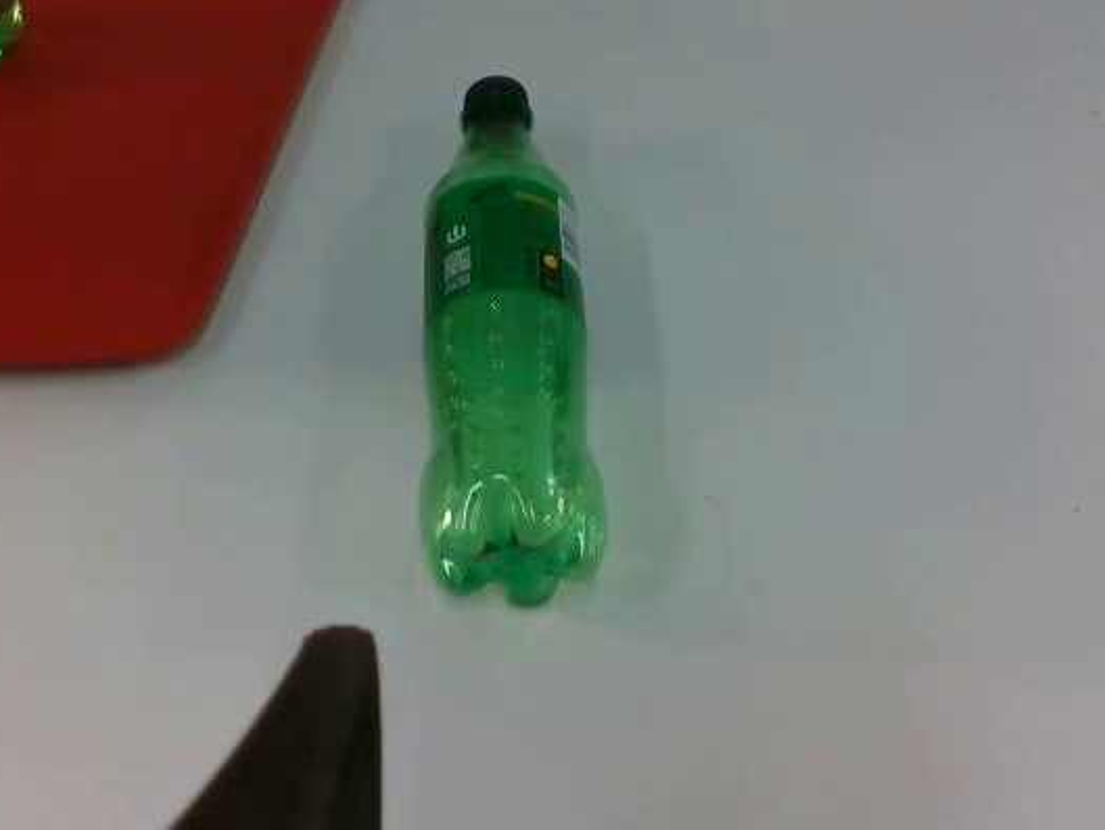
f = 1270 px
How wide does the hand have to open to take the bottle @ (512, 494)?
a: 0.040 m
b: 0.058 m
b
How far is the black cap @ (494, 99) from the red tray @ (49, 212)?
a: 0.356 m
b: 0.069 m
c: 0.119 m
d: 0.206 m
d
